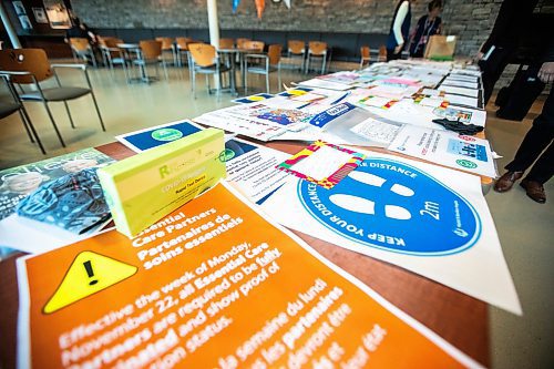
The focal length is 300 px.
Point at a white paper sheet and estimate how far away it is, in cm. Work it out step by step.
Position in the image: (408, 224)
Edge pixels: (286, 184), (503, 257)
Size in pixels = √((503 - 286)² + (257 - 184)²) = 229 px
Physical size ≈ 23.3 cm
Distance from the camera = focal length × physical size / size in pixels = 300 × 23.3 / 229 = 30.5 cm
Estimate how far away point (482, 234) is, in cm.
28.4
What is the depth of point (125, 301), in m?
0.220
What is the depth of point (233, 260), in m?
0.255
